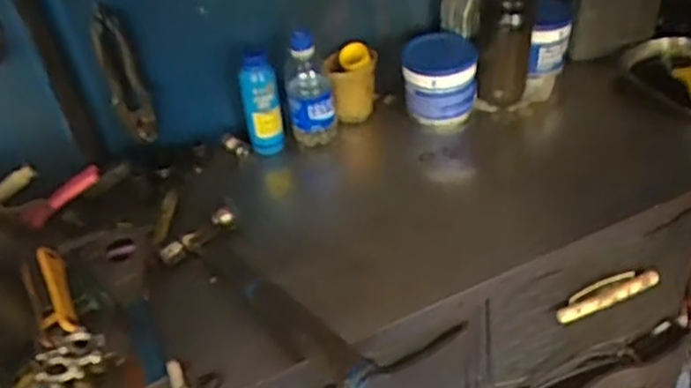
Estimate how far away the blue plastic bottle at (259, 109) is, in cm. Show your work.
Edges: (252, 51), (270, 155)
Physical size: about 14.8 cm
Size in pixels = sqrt((270 - 252)^2 + (155 - 51)^2) = 106 px
Focal length: about 710 px
Depth = focal length * physical size / size in pixels = 710 * 14.8 / 106 = 99.1 cm
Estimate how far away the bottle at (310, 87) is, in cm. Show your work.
Edges: (298, 29), (317, 146)
Physical size: about 16.7 cm
Size in pixels = sqrt((317 - 298)^2 + (146 - 29)^2) = 119 px
Depth = focal length * physical size / size in pixels = 710 * 16.7 / 119 = 99.6 cm
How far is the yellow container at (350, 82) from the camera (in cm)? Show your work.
Edges: (350, 41), (350, 123)
Physical size: about 12.4 cm
Size in pixels = 123 - 41 = 82 px
Depth = focal length * physical size / size in pixels = 710 * 12.4 / 82 = 107.4 cm
